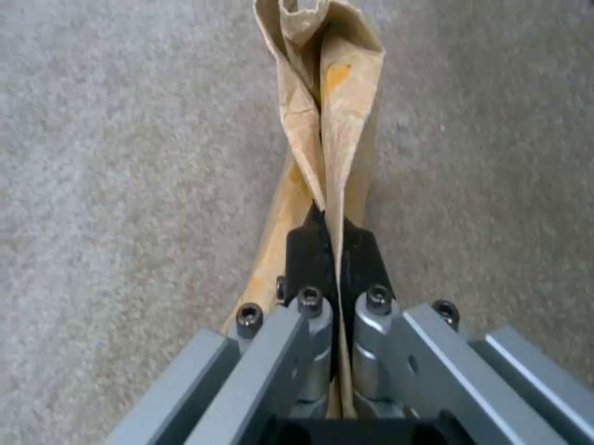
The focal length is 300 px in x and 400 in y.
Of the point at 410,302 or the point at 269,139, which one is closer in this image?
the point at 410,302

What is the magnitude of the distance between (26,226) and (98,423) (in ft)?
0.401

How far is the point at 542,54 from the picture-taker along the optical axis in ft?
0.838

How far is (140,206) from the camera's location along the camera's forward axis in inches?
8.22

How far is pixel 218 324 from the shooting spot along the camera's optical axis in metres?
0.174

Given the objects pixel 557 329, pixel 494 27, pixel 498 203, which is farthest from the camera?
pixel 494 27

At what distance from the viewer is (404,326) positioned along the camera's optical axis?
0.254 feet

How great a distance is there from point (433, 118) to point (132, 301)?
23.2cm

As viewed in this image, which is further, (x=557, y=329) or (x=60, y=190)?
(x=60, y=190)

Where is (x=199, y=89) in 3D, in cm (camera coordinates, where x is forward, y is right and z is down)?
(25.4, -8.4, -8.5)

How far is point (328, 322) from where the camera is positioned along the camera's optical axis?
89 millimetres

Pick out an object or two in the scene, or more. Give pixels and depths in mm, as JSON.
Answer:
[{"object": "creased tan paper bag", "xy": [324, 105], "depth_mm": 133}]

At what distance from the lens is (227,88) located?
0.254 m

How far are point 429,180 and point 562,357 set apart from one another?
0.104 metres

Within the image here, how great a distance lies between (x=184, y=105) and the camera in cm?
24.7

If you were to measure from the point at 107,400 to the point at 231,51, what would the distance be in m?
0.223

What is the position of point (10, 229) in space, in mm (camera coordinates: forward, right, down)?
(205, -197, 3)

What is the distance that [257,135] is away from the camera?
23.2 cm
